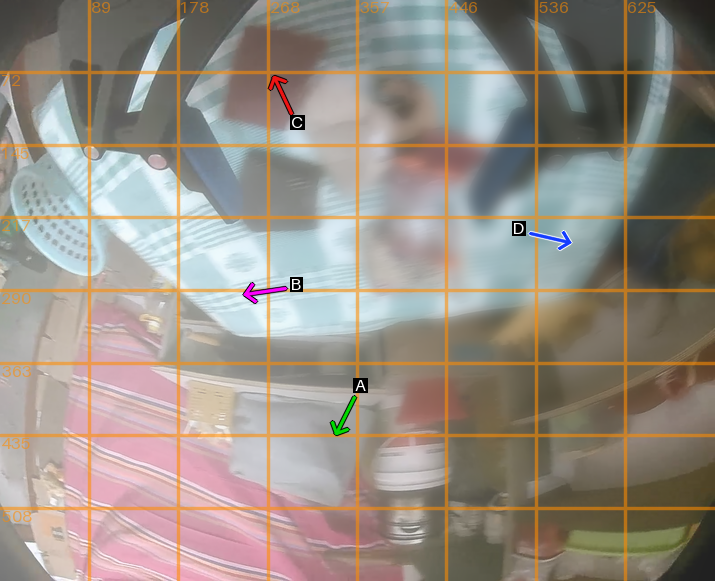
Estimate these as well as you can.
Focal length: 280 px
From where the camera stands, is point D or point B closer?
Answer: Pretty sure it's point D.
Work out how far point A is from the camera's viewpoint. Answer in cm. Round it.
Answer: The depth is 88 cm.
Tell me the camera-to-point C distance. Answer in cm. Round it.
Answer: I'd say 14 cm.
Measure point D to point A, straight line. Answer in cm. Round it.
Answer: ~89 cm
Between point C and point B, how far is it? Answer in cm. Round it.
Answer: 34 cm
